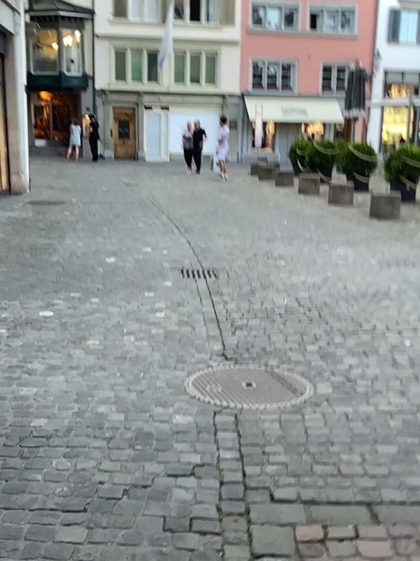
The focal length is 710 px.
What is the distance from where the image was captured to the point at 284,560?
2.28m

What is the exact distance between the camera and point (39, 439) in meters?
3.12

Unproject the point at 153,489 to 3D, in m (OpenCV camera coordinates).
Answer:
(-0.22, 0.81, 2.73)

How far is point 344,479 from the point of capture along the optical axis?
9.34 feet

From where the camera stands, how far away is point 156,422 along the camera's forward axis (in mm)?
3400

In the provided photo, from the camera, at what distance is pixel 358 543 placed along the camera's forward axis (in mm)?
2378

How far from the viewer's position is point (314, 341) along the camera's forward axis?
476cm

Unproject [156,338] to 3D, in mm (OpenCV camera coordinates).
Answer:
(-358, 390, 4795)

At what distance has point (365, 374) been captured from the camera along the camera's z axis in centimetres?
410

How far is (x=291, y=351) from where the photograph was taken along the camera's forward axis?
455 cm

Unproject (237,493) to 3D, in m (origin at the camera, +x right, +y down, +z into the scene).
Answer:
(0.11, 0.82, 2.73)

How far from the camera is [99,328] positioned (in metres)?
4.95
